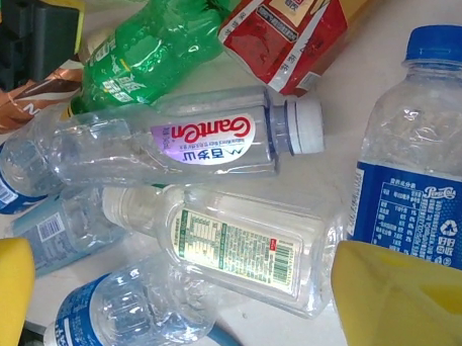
Is the green-white label @ (x=214, y=244) too big across to fit between gripper fingers set to 6 cm?
Answer:
Nope
in this photo, which way does the white barcode label @ (x=51, y=228) have to slide to end up at the green-white label @ (x=214, y=244): right or left?
Answer:
Right
Relative to the blue-capped bottle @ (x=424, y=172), is the white barcode label @ (x=51, y=228) on the left or the right in the image?
Answer:
Left
Moving the white barcode label @ (x=51, y=228) toward the blue-capped bottle: up or down, as seen in the picture?
Answer:
Up
Compared to the blue-capped bottle, which way vertically is the green-white label @ (x=214, y=244) in the image, down or up?
Answer:
Down
To reach where the blue-capped bottle sits, must the white barcode label @ (x=51, y=228) move closer to the camera or farther from the camera?
Answer:
Closer
